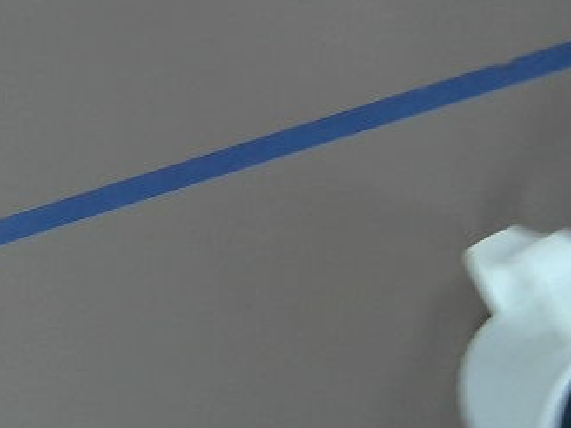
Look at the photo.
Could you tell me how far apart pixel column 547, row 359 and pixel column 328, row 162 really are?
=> 0.116 meters
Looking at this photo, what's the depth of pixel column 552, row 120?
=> 0.328 meters
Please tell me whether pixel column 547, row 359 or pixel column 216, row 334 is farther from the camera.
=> Pixel column 216, row 334
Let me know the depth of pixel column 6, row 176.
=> 0.321 meters
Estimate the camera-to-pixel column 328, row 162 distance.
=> 0.325 meters
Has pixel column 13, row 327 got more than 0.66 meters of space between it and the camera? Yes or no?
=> No
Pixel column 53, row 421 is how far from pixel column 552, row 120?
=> 0.232 meters
